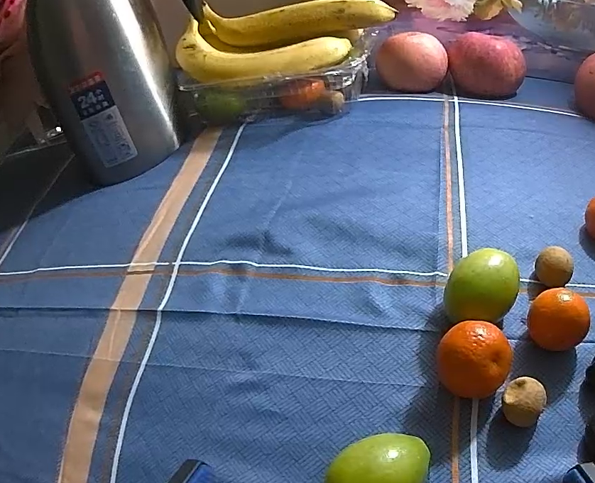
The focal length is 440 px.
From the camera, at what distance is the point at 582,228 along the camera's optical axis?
27.1 centimetres

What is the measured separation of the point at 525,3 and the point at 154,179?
42.9 cm

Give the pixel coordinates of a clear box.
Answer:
(265, 101)

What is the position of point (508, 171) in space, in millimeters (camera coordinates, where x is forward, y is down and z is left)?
(323, -63, -166)

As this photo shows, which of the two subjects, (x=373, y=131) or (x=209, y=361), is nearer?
(x=209, y=361)

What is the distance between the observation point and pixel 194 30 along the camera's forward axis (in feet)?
1.345

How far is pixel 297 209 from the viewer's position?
32.5cm

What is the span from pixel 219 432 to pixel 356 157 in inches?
9.56

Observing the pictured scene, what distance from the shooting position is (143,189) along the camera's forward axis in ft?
1.297

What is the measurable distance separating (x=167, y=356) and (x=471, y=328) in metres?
0.182

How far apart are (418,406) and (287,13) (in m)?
0.376

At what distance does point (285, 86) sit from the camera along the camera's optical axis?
394mm

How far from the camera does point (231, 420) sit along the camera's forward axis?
0.224 meters

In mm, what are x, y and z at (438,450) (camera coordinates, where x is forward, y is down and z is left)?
(190, 103, -68)

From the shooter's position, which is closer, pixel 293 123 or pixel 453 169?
pixel 453 169

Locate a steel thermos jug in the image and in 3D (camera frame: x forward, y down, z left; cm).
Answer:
(101, 59), at (33.8, -16.7, 17.7)

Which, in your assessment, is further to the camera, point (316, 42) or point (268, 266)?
point (316, 42)

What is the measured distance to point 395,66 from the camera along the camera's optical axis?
16.19 inches

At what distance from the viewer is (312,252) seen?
296 mm
